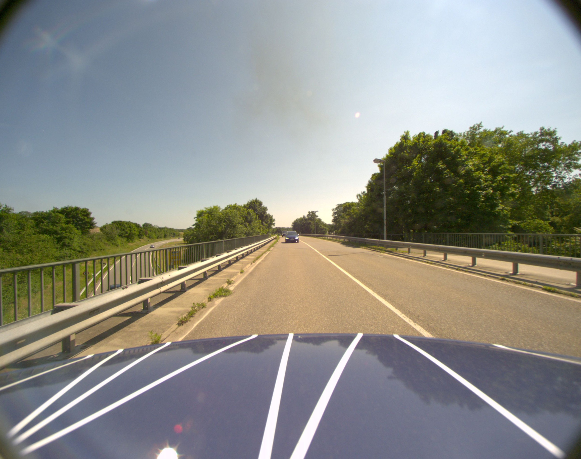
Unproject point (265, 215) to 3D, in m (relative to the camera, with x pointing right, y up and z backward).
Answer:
(-5.40, 3.43, -42.64)

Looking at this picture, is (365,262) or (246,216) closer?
(365,262)

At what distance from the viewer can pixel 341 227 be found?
50170 millimetres

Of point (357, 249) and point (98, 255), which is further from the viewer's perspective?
point (98, 255)

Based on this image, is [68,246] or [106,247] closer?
[68,246]

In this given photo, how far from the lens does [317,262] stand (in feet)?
34.1

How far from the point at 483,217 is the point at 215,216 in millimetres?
28187

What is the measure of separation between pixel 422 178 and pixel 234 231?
23.0 m

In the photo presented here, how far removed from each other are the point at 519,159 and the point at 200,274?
122 feet

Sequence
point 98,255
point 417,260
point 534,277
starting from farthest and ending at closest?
point 98,255 > point 417,260 > point 534,277

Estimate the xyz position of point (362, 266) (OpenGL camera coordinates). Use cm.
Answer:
(305, -152, -883)

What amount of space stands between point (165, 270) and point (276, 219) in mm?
64583

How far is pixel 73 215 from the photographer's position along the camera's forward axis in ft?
159

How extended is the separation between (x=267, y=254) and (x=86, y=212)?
6195 centimetres

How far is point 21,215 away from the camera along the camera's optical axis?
25157 millimetres

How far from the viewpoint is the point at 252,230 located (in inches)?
1223

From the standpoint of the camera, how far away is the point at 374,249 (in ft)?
47.6

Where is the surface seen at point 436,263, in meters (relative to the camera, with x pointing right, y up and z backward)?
(6.24, -1.35, -8.76)

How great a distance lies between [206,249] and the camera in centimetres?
883

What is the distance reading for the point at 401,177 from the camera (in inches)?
811

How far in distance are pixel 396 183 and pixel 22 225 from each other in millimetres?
46087

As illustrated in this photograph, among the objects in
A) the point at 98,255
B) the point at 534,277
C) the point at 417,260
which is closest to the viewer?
the point at 534,277

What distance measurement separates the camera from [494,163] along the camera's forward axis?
58.8ft
